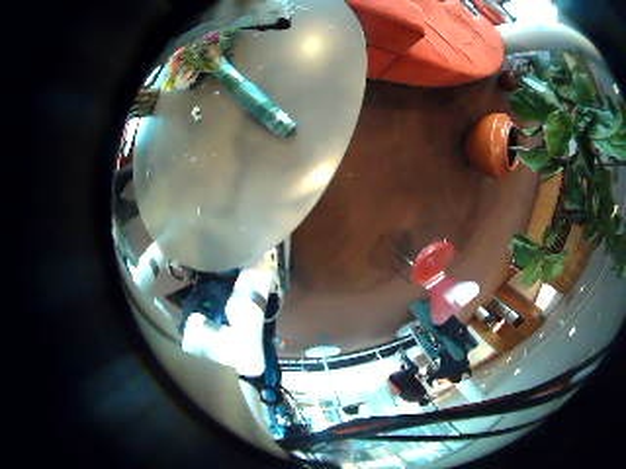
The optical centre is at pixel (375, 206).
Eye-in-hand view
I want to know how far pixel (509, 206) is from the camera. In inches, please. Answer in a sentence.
Pixel (509, 206) appears at a camera distance of 92.9 in.
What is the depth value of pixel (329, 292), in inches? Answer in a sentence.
From the lens, pixel (329, 292) is about 52.7 in away.
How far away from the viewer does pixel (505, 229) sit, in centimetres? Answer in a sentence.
The distance between the lens and pixel (505, 229) is 263.6 cm.
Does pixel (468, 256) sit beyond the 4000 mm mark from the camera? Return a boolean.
false
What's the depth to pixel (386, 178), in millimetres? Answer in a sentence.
The distance from the camera to pixel (386, 178) is 1169 mm.
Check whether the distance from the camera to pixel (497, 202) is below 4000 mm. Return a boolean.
true
